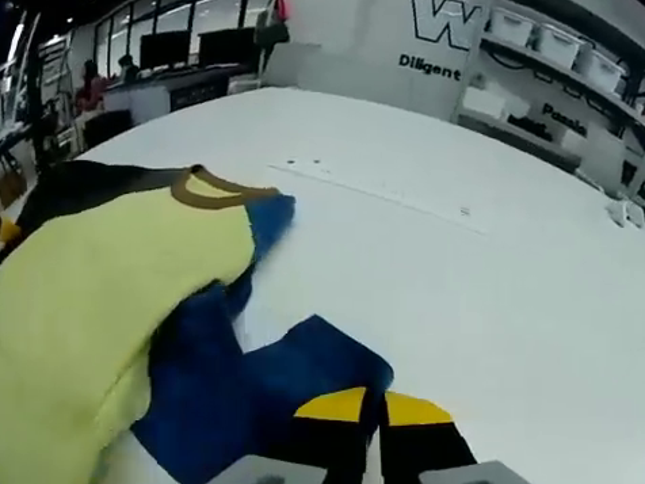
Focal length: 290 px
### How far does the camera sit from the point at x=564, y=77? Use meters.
approx. 1.230m

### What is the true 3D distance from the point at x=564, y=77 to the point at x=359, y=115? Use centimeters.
approx. 190.1cm

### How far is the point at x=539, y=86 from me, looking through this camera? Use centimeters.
approx. 159.9cm

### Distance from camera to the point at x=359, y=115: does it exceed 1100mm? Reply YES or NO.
NO

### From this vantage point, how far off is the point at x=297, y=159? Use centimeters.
approx. 38.3cm

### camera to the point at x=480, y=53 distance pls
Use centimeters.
approx. 169.9cm

